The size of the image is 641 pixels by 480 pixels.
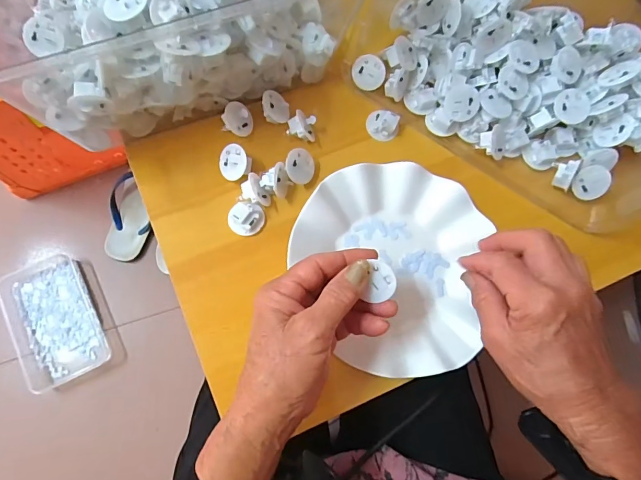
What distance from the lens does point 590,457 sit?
0.281 m

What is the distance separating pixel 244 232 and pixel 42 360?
65.8cm

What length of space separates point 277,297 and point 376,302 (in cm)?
7.5

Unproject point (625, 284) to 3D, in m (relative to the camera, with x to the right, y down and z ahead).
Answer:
(0.695, 0.103, 0.996)

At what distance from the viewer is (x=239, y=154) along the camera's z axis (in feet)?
1.216

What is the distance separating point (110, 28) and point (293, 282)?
0.232 meters

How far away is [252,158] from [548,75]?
290 mm

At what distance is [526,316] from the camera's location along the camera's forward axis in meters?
0.285

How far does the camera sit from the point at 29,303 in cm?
78.1

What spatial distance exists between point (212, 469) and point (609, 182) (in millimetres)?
421

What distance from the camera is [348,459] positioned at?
380mm

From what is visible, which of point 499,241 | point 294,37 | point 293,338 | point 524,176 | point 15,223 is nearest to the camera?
point 293,338

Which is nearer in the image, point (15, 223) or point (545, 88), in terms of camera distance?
point (545, 88)

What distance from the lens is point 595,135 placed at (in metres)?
0.421

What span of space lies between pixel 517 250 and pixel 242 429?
23.9 centimetres

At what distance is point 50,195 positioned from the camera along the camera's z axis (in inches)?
33.33

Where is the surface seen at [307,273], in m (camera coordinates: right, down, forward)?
(-0.010, 0.024, 0.295)

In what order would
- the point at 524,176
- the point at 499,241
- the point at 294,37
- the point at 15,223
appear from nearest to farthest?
the point at 499,241, the point at 294,37, the point at 524,176, the point at 15,223

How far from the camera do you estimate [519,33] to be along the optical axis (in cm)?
39.5

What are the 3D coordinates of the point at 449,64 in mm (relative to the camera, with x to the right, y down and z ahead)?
(125, -172, 414)

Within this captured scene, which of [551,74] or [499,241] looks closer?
[499,241]

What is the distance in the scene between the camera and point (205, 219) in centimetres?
37.3

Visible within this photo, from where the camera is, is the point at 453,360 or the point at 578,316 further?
the point at 453,360
